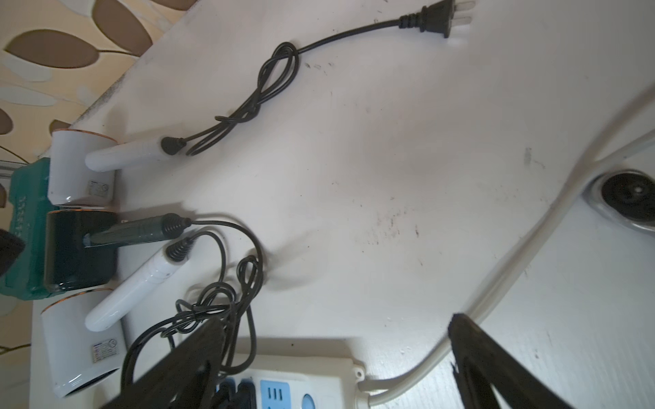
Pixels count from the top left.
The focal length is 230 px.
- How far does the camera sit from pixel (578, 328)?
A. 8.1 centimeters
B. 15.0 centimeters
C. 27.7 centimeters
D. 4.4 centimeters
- B. 15.0 centimeters
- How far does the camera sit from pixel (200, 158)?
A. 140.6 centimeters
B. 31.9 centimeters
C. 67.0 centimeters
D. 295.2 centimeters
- B. 31.9 centimeters
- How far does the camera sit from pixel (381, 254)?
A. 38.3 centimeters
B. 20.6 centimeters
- B. 20.6 centimeters
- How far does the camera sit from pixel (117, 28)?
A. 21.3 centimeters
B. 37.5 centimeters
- B. 37.5 centimeters
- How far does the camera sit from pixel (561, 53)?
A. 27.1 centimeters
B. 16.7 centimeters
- B. 16.7 centimeters
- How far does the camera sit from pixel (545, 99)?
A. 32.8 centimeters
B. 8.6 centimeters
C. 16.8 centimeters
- C. 16.8 centimeters
